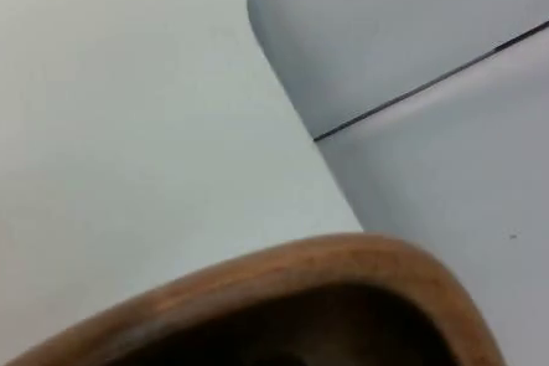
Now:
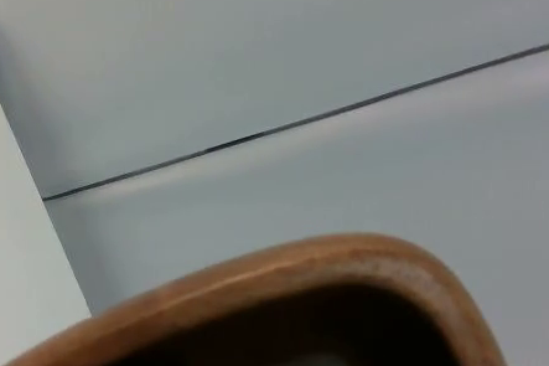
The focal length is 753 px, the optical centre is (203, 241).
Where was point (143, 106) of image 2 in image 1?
[406, 12]
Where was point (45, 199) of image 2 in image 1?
[317, 138]
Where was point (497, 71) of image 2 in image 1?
out of view
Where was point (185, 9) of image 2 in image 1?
out of view
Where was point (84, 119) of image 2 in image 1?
[343, 42]
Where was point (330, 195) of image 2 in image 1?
out of view
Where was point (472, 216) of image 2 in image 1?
out of view
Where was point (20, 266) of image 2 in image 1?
[292, 208]
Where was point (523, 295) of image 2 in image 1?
out of view
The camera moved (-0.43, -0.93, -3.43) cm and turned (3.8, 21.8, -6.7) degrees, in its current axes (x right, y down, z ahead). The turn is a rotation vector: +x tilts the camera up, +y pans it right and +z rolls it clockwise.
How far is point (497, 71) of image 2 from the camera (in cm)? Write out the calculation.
Match in image 1: out of view, so can't triangulate
Depth by eye ~ 48.6 cm
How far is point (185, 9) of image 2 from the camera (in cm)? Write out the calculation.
Match in image 1: out of view, so can't triangulate
Depth by eye ~ 49.1 cm
